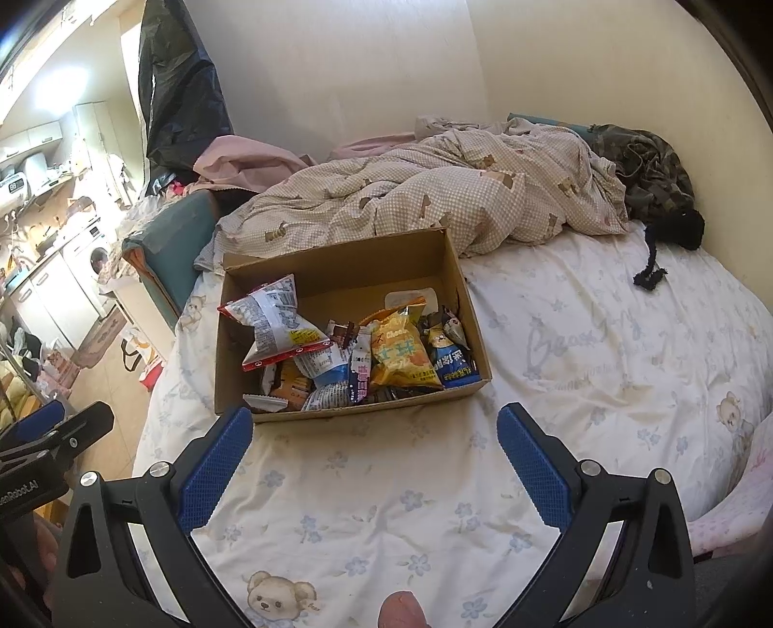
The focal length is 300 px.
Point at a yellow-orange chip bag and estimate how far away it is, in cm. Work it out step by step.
Position in the image: (404, 365)
Edges: (392, 312), (407, 386)
Size in pixels = √((407 - 392)² + (386 - 312)²) = 76 px
Physical size ≈ 7.6 cm
Distance = focal length · physical size / size in pixels = 300 · 7.6 / 76 = 30.0 cm
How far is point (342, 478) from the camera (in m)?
0.284
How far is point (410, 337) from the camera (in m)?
0.289
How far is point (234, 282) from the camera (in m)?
0.355
